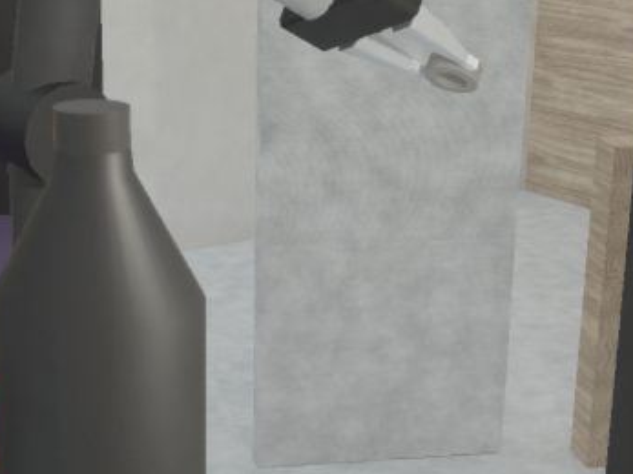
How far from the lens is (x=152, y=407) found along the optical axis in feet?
1.70

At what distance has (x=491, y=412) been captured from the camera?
2.58 metres

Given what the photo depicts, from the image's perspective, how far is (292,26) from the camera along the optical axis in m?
1.32

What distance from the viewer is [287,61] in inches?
90.86

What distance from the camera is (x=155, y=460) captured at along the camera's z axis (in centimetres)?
52.4

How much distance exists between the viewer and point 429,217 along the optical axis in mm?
2441

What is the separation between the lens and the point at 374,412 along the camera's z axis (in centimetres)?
252.8

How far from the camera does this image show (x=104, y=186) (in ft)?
1.68
